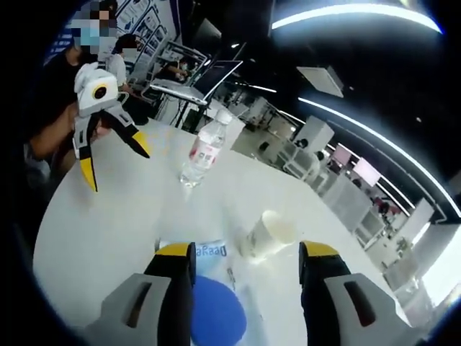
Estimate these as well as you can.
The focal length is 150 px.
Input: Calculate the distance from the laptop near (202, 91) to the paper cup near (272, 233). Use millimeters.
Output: It's about 649 mm.
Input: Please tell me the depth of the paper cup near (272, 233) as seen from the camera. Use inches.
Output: I'd say 8.3 in.
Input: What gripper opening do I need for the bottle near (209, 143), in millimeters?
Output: Best guess: 52 mm.
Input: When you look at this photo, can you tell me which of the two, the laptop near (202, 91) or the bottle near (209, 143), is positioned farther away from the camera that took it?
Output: The laptop is deeper.
